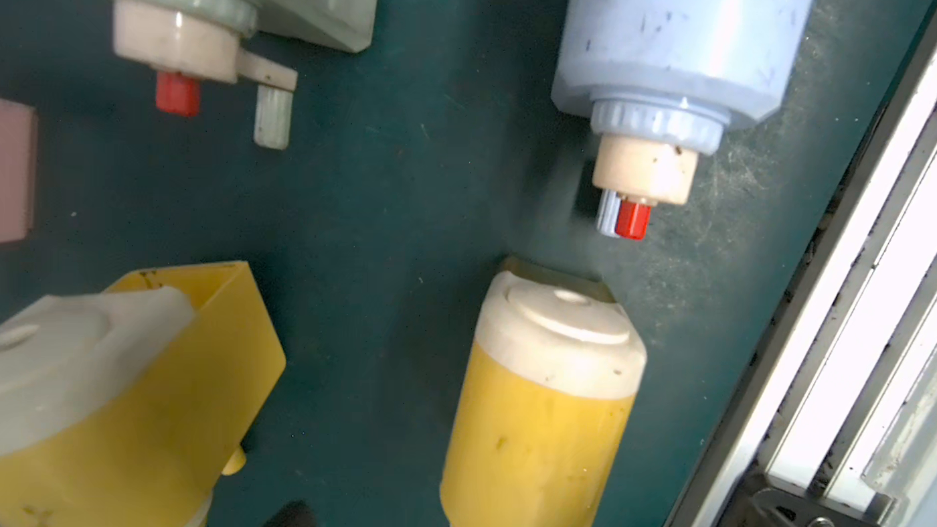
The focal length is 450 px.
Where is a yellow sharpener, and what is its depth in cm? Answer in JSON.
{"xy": [537, 438], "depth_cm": 10.8}
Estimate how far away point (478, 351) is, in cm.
11.6
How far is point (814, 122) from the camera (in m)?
0.18
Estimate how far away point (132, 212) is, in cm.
18.5
